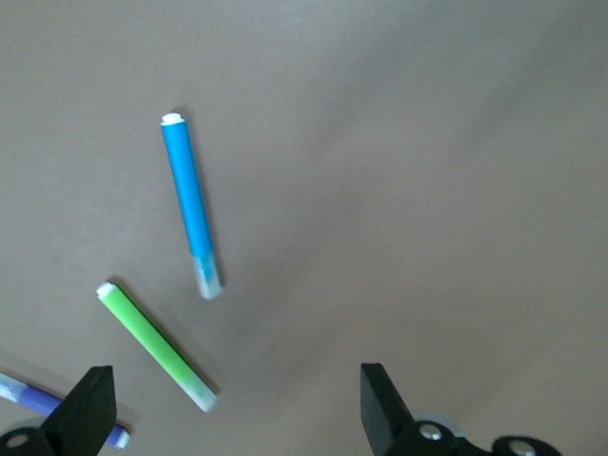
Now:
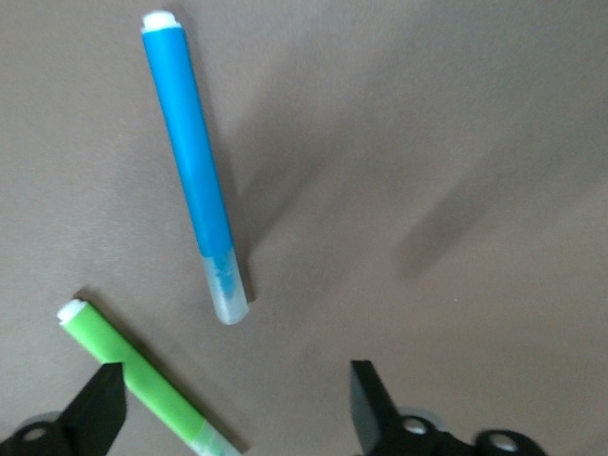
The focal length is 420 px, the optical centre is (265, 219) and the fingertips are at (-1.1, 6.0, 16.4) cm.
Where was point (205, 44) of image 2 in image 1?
[198, 128]
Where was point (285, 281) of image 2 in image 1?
[245, 273]
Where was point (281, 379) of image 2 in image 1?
[243, 339]
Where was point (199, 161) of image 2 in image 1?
[193, 203]
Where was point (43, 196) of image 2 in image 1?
[91, 215]
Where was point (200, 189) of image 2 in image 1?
[193, 217]
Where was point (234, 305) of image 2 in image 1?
[212, 288]
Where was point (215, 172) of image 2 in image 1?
[203, 206]
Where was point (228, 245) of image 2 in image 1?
[209, 250]
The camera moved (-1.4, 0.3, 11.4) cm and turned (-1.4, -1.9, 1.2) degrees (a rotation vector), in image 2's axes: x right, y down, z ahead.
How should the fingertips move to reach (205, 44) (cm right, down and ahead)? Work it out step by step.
Match in image 1: (198, 128)
Lens distortion: small
Corrected for the turn = (198, 128) rotated by (1.4, 1.9, -1.2) degrees = (210, 119)
Disparity in y = 119 - 44 = 75 px
Pixels from centre = 119 - 219 = -100 px
Depth = (focal length × move down - pixels from centre × move ahead) / disparity = (420 × 0.3 - (-100) × 11.4) / 75 = (126 - (-1140)) / 75 = 1266 / 75 = 16.9 cm
Right of the camera = (x - centre x) × depth / focal length = (205 - 265) × 16.9 / 420 = -2.4 cm
Down from the camera = (y - centre y) × depth / focal length = (44 - 219) × 16.9 / 420 = -7.0 cm
Offset = (right, down, depth) - fingertips = (-2.4, -7.0, 16.9) - (-1.1, 6.0, 16.4) = (-1.3, -13.0, 0.5) cm
Would the fingertips close on that exact spot? no
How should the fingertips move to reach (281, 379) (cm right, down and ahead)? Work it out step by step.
Match in image 1: (243, 339)
Lens distortion: small
Corrected for the turn = (243, 339) rotated by (1.4, 1.9, -1.2) degrees = (259, 328)
Disparity in y = 328 - 379 = -51 px
Pixels from centre = 328 - 219 = 109 px
Depth = (focal length × move down - pixels from centre × move ahead) / disparity = (420 × 0.3 - 109 × 11.4) / (-51) = (126 - 1242.6) / (-51) = -1116.6 / (-51) = 21.9 cm
Right of the camera = (x - centre x) × depth / focal length = (281 - 265) × 21.9 / 420 = 0.8 cm
Down from the camera = (y - centre y) × depth / focal length = (379 - 219) × 21.9 / 420 = 8.3 cm
Offset = (right, down, depth) - fingertips = (0.8, 8.3, 21.9) - (-1.1, 6.0, 16.4) = (1.9, 2.3, 5.5) cm
Would the fingertips close on that exact spot? no
